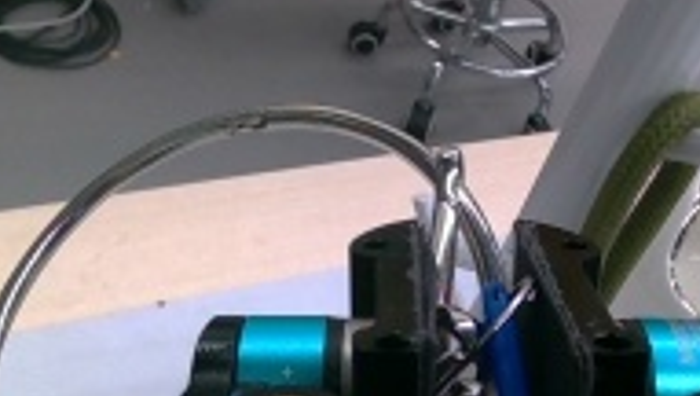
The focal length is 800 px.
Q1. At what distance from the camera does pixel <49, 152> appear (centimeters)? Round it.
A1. 125 cm

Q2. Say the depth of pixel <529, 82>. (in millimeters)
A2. 1591 mm

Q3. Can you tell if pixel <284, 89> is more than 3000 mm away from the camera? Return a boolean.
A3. false

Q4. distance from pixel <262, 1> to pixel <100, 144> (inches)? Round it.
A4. 20 in

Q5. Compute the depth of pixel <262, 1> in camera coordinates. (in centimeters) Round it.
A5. 161 cm

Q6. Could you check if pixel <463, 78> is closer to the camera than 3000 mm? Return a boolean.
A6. true

